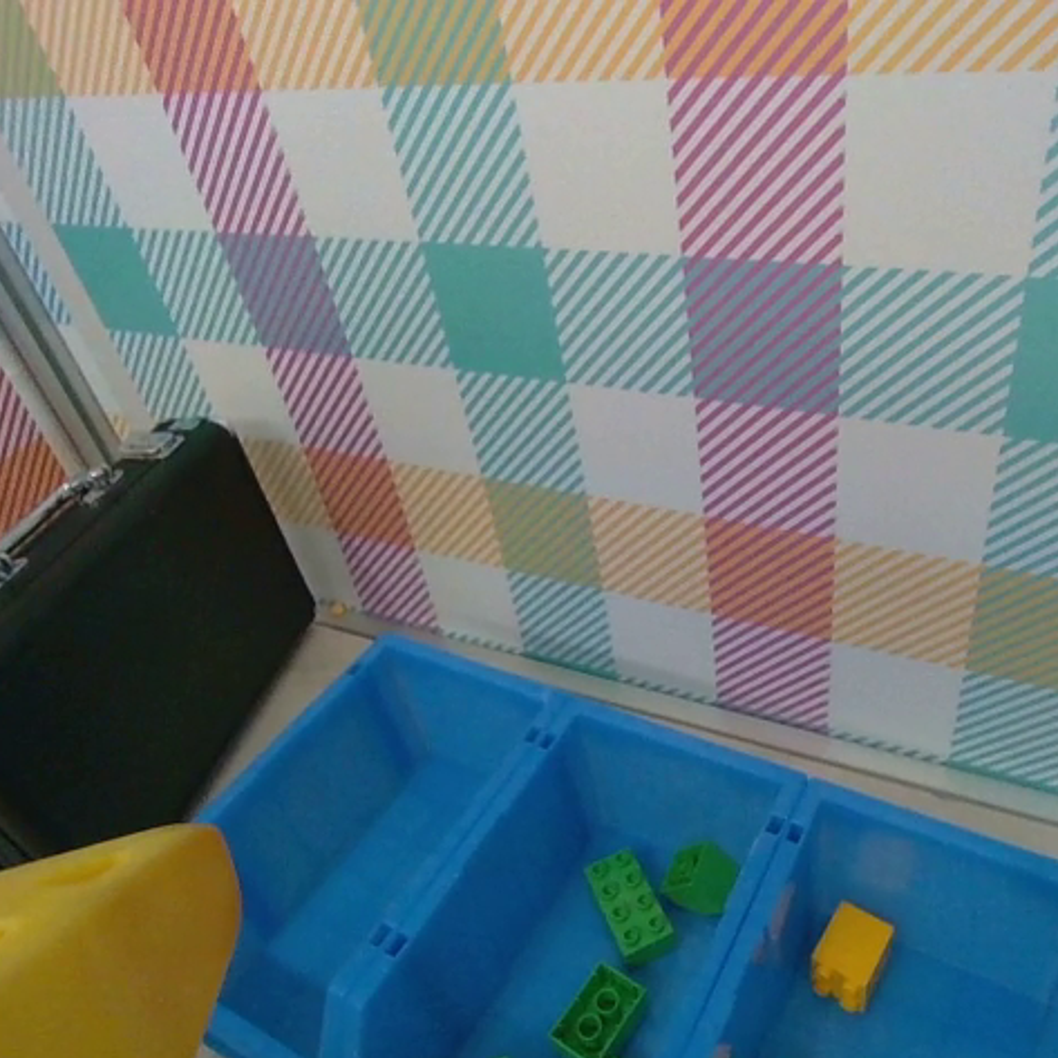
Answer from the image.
> If the image were flipped horizontally, which would be further left, the small green block @ 643,929 or the yellow brick @ 851,956?
the yellow brick
> Poking the green brick @ 701,877 so it moves away from the image's vertical centre line: left or right side?
left
